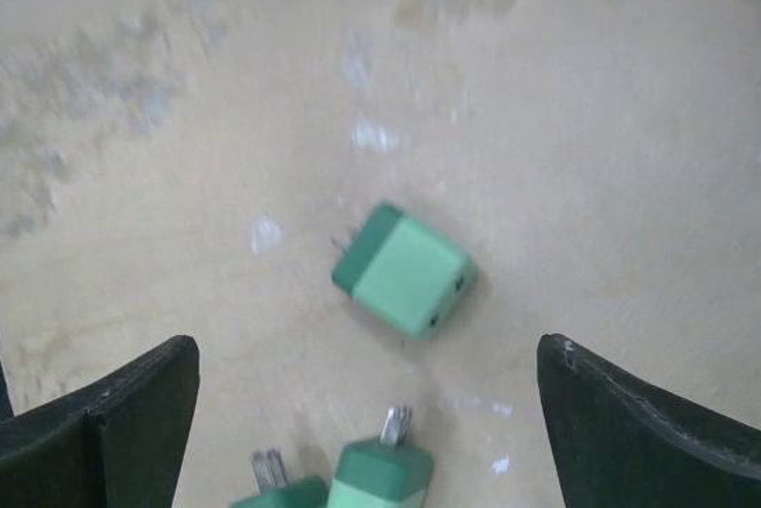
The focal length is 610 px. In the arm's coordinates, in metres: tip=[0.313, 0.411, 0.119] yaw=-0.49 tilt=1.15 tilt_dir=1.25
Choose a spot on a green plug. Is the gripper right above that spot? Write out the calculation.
Green plug: pixel (385, 468)
Where the gripper would land: (462, 375)
Error right in the picture ~ -0.020 m
Error up in the picture ~ -0.035 m
Picture right, in the arm's axes = (cos(yaw), sin(yaw)) = (cos(-0.49), sin(-0.49)) = (0.882, -0.471)
Picture up, in the arm's axes = (-sin(yaw), cos(yaw)) = (0.471, 0.882)
Move = error right * picture right + error up * picture up = -0.020 * (0.882, -0.471) + (-0.035) * (0.471, 0.882) = (-0.034, -0.021) m
New position = tip + move = (0.313, 0.411) + (-0.034, -0.021) = (0.279, 0.390) m
Length of the move = sqrt((-0.034)**2 + (-0.021)**2) = 0.040 m
Lined up (within 0.02 m)? 0.040 >= 0.02, so no
